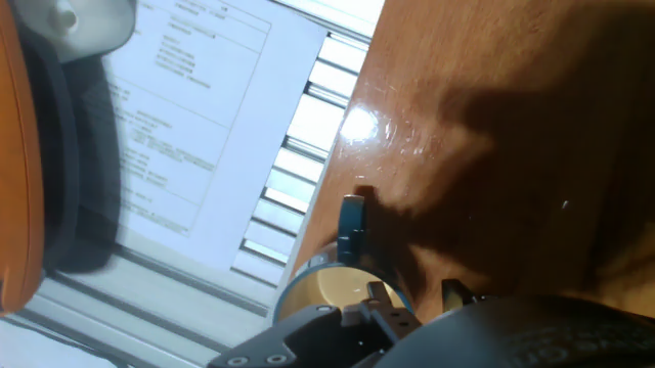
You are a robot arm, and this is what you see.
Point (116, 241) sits 38.9 cm from the camera.
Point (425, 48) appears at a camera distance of 33.8 cm.
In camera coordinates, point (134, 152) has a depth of 37.6 cm.
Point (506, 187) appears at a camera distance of 34.3 cm.
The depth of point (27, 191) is 27.0 cm.
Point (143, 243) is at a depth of 38.6 cm.
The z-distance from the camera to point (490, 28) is 33.1 cm.
